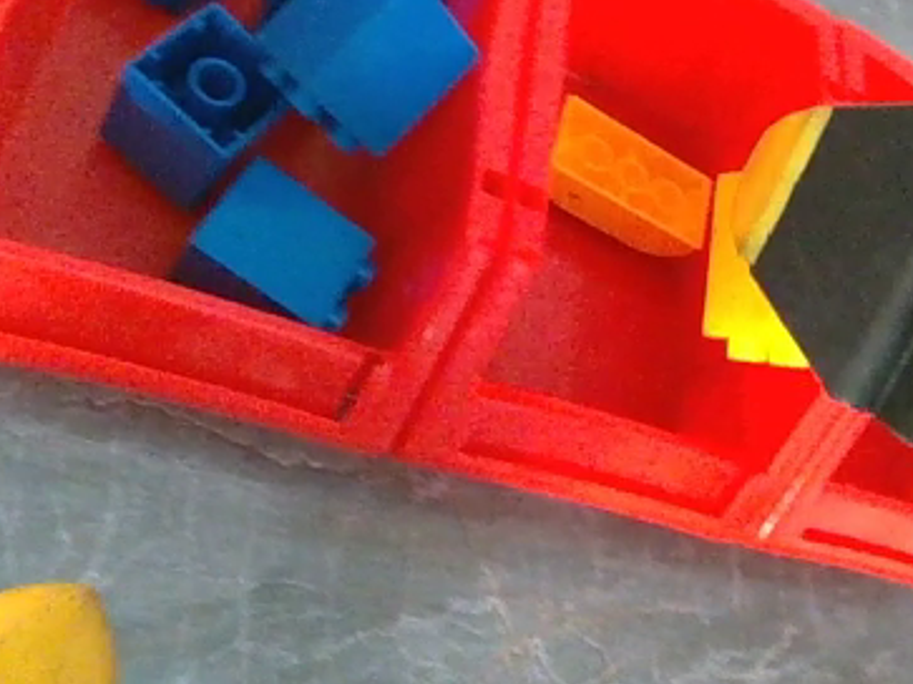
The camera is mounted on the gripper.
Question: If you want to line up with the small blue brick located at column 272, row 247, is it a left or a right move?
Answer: left

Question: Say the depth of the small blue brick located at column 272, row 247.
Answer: ~25 centimetres

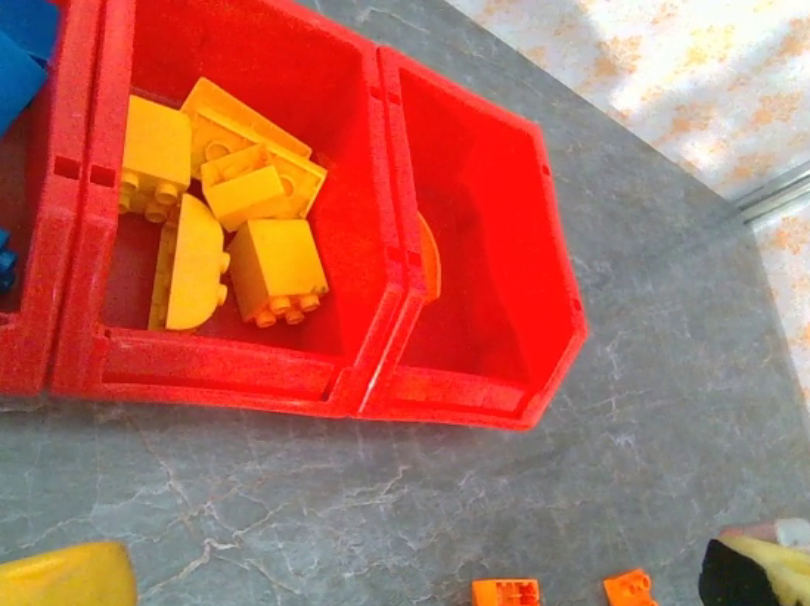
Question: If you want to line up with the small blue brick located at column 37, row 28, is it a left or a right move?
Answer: left

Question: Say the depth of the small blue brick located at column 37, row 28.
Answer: ~23 centimetres

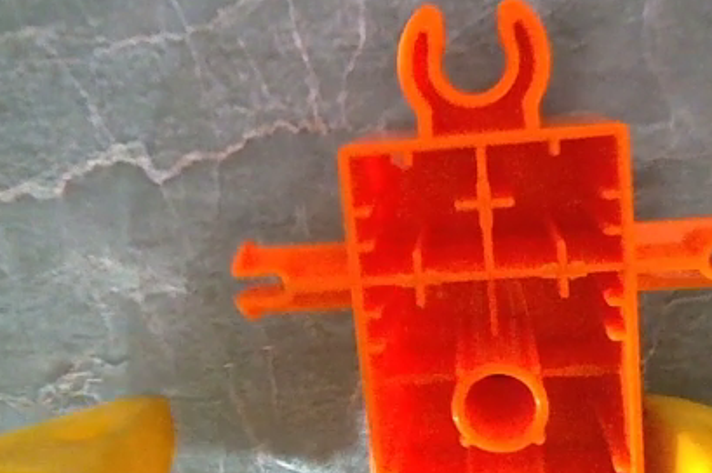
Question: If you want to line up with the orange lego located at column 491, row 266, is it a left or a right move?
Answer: right

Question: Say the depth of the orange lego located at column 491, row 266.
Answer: ~8 centimetres

